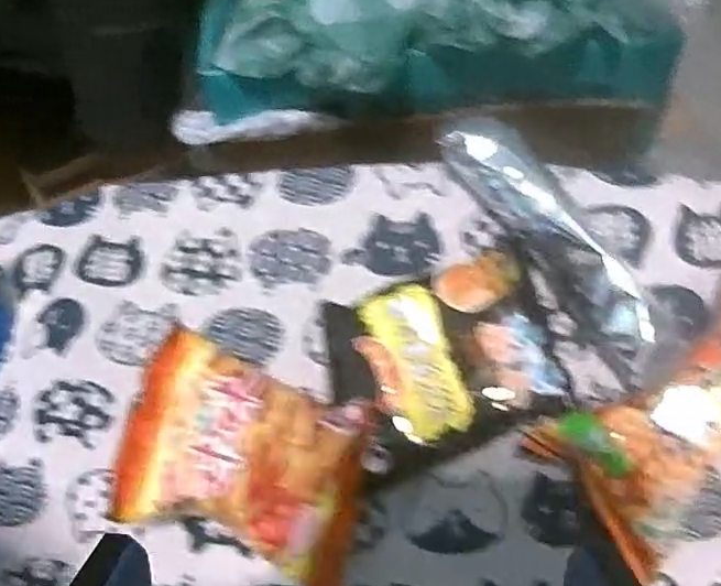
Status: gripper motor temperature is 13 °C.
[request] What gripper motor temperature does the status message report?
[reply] The reported gripper motor temperature is 13 °C.
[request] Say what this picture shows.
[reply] Several shiny packets lie on a light cloth printed with dark cat shapes, with a teal container behind them.
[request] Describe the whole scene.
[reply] A blurry view shows a surface covered by a pale cloth with a dark cat pattern. Orange packets, a black packet and a clear, shiny plastic item are spread over it. Behind the surface is a teal container holding pale, crumpled plastic.
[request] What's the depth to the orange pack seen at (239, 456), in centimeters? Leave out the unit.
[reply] 24.1
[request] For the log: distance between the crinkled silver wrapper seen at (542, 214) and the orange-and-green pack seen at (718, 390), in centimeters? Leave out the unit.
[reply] 11.2
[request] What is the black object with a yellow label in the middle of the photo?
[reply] It looks like a packet of snacks.
